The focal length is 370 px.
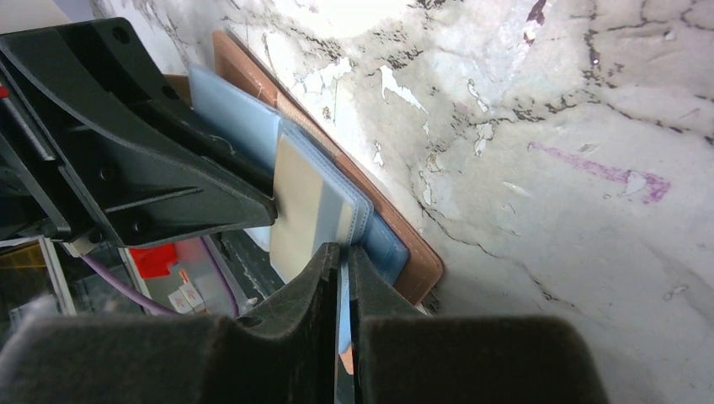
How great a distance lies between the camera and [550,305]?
0.305ft

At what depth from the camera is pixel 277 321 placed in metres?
0.072

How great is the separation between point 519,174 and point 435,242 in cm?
4.0

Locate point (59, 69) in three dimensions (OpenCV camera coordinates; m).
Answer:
(-0.121, -0.054, 0.146)

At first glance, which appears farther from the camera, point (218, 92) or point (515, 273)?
point (218, 92)

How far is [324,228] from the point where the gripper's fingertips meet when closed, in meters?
0.013

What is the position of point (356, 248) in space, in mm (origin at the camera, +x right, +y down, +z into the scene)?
(-1, 17, 135)

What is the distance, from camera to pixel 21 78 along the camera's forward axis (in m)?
0.142

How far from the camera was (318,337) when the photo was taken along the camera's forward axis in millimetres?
84

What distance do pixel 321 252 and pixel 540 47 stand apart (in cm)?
9.0

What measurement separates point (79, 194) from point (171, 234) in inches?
1.72

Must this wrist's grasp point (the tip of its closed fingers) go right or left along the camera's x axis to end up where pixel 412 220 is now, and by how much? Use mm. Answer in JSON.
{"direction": "right", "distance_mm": 23}

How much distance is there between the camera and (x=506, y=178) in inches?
3.52

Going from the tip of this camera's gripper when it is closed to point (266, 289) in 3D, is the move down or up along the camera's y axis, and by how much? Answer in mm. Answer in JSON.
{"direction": "down", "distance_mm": 53}

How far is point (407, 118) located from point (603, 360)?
0.262 ft

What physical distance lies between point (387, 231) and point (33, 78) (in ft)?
0.483

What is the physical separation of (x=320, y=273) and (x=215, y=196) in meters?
0.087

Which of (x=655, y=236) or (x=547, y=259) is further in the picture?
(x=547, y=259)

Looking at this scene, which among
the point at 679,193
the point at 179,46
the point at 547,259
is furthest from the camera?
the point at 179,46

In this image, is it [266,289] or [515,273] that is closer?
[515,273]

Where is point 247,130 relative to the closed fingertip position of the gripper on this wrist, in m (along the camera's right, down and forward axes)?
(-0.049, -0.055, 0.027)

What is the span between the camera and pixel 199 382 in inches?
1.26

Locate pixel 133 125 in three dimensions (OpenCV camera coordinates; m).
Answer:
(-0.098, -0.034, 0.158)

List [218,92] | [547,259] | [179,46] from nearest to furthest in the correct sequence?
1. [547,259]
2. [218,92]
3. [179,46]

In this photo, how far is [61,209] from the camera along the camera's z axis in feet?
0.553

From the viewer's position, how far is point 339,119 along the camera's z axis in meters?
0.136

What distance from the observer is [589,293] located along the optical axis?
0.083m
